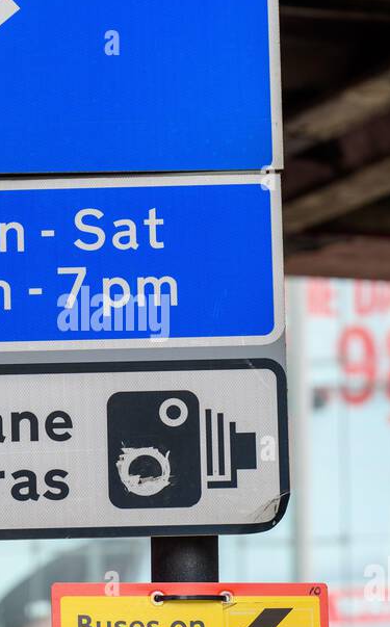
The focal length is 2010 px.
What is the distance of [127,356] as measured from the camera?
327cm

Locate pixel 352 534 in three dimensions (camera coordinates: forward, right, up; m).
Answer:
(29.91, 2.33, -3.29)

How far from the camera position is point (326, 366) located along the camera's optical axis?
30.0 m

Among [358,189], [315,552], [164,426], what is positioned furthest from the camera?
[315,552]

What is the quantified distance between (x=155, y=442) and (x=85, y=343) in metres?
0.20

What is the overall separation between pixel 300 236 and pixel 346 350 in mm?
18587

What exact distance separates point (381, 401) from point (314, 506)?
185cm

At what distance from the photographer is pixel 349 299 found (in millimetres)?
29882

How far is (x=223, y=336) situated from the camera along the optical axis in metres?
3.28

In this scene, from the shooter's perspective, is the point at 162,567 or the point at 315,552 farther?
the point at 315,552

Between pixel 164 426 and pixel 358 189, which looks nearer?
pixel 164 426

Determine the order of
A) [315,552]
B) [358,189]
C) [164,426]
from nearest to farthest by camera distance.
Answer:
[164,426], [358,189], [315,552]

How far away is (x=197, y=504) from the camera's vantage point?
322 centimetres

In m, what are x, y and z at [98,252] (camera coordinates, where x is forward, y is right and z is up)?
(3.30, -0.16, 0.10)

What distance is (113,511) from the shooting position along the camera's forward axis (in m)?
3.22

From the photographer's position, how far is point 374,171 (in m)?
10.1

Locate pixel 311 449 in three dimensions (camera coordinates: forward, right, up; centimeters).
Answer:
(2991, 173, -203)

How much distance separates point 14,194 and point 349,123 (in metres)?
6.11

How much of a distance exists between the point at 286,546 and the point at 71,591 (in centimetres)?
2650

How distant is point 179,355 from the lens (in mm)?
3282

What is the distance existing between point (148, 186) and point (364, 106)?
5869mm

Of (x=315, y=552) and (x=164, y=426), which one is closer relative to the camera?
(x=164, y=426)

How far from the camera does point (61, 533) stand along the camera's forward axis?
10.5 ft
